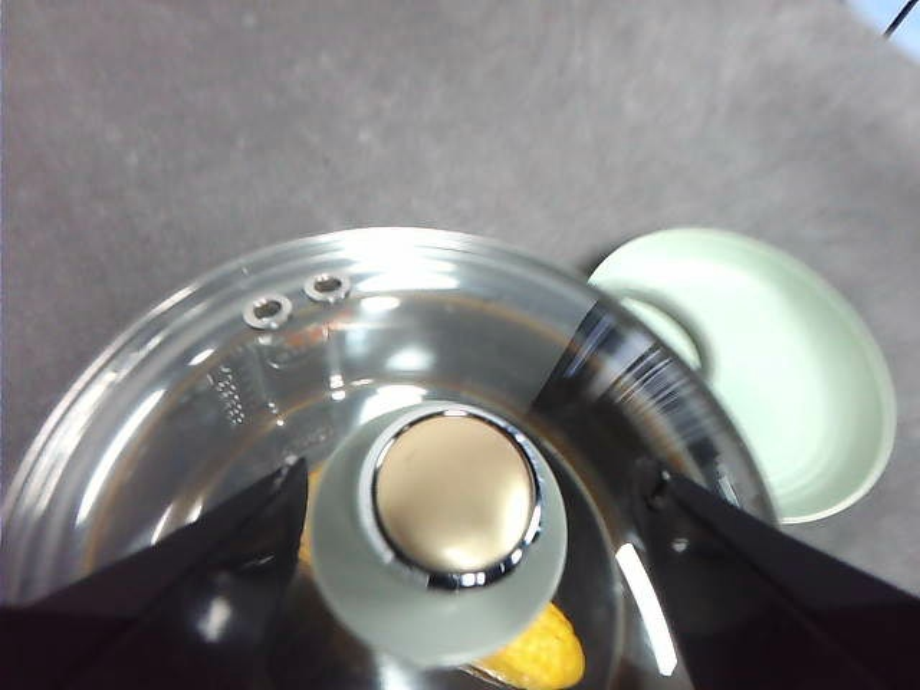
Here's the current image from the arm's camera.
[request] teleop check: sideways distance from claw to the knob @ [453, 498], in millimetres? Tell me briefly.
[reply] Just about 4 millimeters to the left.
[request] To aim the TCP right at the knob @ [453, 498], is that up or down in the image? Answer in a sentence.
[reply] The answer is down.
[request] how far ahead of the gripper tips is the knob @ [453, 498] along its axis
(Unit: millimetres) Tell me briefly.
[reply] 19 millimeters in the pointing direction.
